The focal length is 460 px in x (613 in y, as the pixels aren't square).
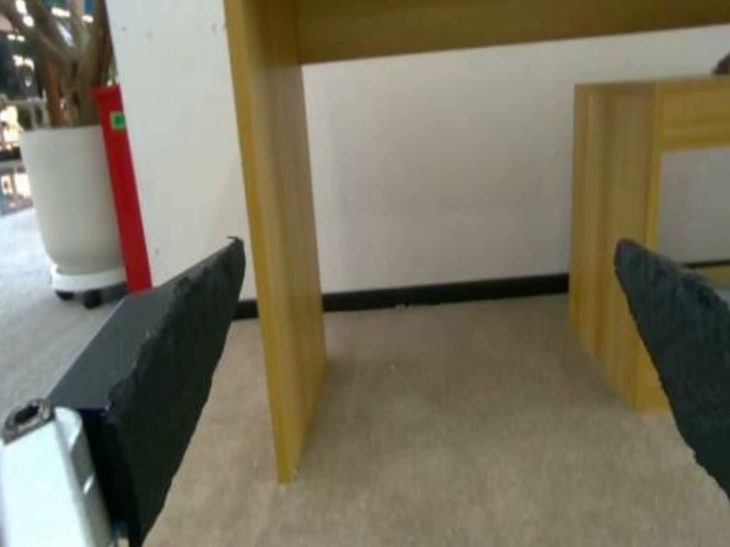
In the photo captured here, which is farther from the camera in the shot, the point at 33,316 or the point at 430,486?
the point at 33,316

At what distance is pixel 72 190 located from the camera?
1.551 metres

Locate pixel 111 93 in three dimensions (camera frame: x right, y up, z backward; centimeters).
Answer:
(-80.8, 43.1, -145.5)

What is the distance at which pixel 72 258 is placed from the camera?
1624 millimetres

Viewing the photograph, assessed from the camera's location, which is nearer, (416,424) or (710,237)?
(416,424)

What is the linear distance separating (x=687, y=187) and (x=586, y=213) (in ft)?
1.565

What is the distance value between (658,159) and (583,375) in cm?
40.0

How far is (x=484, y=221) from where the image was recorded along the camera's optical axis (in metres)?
1.321

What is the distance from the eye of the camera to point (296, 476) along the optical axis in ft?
2.713

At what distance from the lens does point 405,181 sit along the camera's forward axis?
51.93 inches

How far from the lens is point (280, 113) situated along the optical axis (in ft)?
2.688

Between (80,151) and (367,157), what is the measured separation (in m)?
0.975

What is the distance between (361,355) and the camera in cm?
116.4

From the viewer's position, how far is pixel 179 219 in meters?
1.383

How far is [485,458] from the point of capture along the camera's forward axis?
802 millimetres

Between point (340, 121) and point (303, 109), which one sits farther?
point (340, 121)

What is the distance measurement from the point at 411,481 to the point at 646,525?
368mm

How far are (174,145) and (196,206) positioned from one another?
0.144 m

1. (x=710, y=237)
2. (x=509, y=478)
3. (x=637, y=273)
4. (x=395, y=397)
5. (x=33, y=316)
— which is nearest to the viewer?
(x=637, y=273)

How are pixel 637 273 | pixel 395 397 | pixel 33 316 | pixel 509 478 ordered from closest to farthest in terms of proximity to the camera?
pixel 637 273 < pixel 509 478 < pixel 395 397 < pixel 33 316

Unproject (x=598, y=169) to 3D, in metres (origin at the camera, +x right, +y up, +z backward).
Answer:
(0.525, 0.176, -0.968)

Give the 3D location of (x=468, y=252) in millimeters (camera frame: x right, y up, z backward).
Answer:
(312, 46, -1344)

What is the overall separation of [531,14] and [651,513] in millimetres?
744
